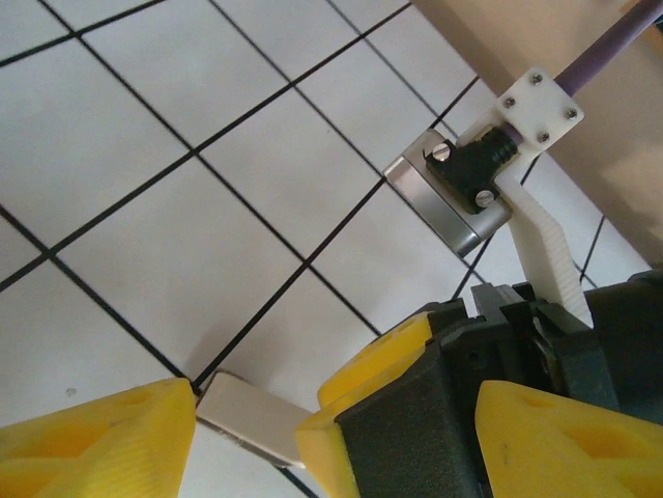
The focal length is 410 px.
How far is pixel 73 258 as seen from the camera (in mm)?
210

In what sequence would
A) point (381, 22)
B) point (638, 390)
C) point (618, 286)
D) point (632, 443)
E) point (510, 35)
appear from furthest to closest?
point (510, 35) → point (381, 22) → point (618, 286) → point (638, 390) → point (632, 443)

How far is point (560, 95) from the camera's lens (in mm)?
115

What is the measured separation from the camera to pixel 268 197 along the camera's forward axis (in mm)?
270

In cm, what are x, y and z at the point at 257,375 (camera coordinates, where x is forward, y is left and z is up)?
(23.1, 4.1, -7.0)

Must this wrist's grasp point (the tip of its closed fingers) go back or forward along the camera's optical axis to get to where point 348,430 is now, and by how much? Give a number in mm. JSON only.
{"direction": "forward", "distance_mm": 25}

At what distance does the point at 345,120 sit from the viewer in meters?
0.32

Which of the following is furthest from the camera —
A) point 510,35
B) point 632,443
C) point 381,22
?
point 510,35

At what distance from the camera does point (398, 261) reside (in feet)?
0.98

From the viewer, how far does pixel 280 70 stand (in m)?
0.31

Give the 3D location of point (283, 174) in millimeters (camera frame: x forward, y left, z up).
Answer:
(280, 32, 52)

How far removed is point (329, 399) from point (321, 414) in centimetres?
3.9

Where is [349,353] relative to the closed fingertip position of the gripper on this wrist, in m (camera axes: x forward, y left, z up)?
(0.165, -0.011, -0.030)

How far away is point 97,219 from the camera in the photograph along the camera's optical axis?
0.726ft

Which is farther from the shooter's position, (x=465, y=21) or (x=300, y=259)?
(x=465, y=21)

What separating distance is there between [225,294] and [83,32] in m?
0.18

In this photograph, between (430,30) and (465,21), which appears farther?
(465,21)

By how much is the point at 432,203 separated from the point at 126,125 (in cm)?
20.3

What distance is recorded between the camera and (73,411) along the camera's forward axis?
0.241 feet

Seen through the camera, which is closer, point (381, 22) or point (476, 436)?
point (476, 436)

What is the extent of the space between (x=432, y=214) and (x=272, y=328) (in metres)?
0.14

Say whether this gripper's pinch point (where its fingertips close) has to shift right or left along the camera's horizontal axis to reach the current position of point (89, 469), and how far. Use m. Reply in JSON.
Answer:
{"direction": "left", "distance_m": 0.035}

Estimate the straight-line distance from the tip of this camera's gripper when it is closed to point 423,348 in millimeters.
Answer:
46

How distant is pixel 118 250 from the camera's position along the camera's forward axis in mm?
221

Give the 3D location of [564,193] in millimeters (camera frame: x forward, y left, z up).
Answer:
(415, -240, 59)

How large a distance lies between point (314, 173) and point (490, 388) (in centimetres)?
22.5

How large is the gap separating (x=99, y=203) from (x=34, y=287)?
0.177 ft
